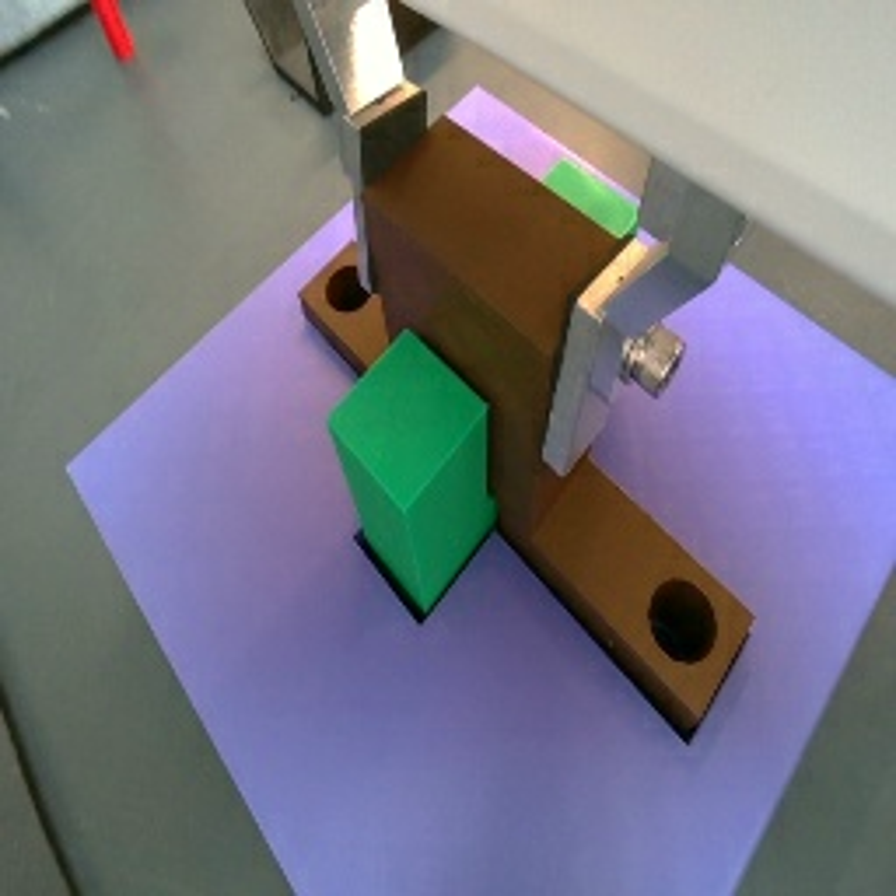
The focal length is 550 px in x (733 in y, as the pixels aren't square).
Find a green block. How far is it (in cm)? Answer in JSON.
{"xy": [411, 435], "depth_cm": 13.8}
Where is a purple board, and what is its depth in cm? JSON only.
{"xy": [491, 747], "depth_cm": 16.0}
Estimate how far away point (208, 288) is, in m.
0.314
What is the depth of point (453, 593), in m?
0.178
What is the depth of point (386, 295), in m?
0.166
